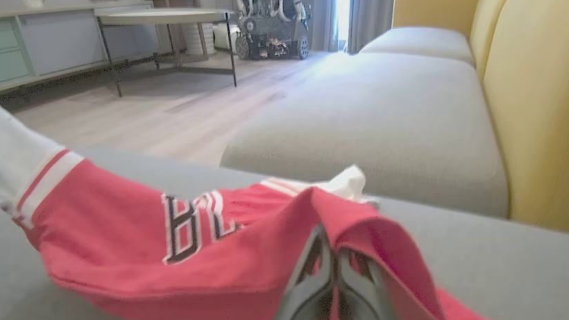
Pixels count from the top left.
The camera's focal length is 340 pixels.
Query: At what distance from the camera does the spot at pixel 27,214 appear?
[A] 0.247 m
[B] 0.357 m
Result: [A] 0.247 m
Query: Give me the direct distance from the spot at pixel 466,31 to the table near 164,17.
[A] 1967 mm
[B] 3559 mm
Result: [A] 1967 mm
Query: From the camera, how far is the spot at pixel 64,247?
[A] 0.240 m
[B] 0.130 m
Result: [A] 0.240 m
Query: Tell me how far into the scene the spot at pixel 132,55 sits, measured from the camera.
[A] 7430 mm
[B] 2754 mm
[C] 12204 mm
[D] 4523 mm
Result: [B] 2754 mm
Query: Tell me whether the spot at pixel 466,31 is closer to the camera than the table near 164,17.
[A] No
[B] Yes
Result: [A] No
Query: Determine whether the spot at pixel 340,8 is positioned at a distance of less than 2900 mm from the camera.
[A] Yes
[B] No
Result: [B] No
